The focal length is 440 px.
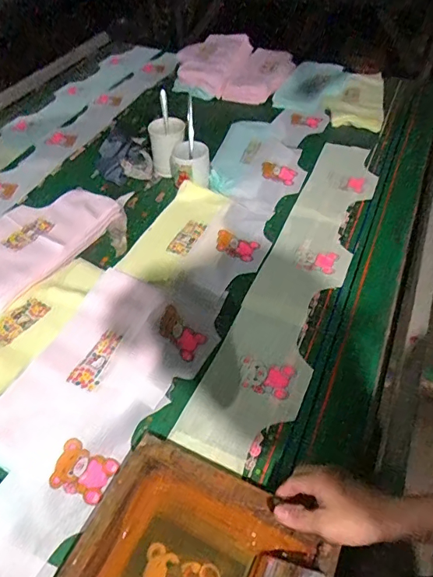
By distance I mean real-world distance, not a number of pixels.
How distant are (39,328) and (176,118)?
55.6 cm

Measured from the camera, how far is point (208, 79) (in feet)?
4.015

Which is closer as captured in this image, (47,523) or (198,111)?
(47,523)

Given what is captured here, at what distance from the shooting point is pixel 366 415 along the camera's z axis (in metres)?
0.618

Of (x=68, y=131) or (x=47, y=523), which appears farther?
(x=68, y=131)

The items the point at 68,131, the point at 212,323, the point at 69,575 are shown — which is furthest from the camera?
the point at 68,131

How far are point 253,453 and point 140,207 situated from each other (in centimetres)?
59.2

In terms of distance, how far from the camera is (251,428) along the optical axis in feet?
2.009

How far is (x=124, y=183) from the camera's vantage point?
1.013 meters

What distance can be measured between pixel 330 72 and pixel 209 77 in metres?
0.366

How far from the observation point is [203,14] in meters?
1.538

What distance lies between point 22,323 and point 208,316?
0.318 metres

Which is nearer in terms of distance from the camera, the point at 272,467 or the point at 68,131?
the point at 272,467

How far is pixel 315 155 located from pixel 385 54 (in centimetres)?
41.1

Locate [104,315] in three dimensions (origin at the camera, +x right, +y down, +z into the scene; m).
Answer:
(-0.176, 0.042, 0.686)

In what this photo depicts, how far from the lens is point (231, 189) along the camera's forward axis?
95.8cm

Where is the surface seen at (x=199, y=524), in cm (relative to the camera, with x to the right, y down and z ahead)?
(-2.0, 28.5, 52.6)

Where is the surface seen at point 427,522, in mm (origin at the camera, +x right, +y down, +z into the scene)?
(197, 219, 406)

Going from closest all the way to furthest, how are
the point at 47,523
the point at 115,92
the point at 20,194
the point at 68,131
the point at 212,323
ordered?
the point at 47,523
the point at 212,323
the point at 20,194
the point at 68,131
the point at 115,92

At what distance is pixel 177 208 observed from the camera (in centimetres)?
89.2

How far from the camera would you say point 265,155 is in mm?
1047

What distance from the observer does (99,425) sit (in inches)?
23.02

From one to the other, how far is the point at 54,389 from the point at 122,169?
59.8 cm
